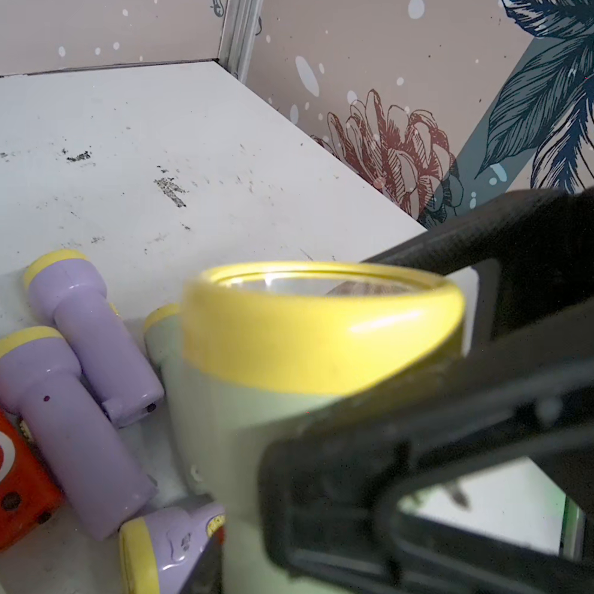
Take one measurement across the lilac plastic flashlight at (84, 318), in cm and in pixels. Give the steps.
True size ≈ 12.4 cm
Endpoints: (41, 257), (151, 411)
Apparent size = √((151 − 41)² + (411 − 257)²) = 189 px
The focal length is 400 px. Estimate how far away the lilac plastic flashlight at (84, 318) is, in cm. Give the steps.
Distance = focal length × true size / apparent size = 400 × 12.4 / 189 = 26.2 cm
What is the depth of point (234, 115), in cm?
58.7
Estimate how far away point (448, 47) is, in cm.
53.9
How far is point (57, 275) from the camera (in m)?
0.272
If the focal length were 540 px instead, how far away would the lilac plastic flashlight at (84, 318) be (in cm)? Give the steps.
Distance = focal length × true size / apparent size = 540 × 12.4 / 189 = 35.4 cm
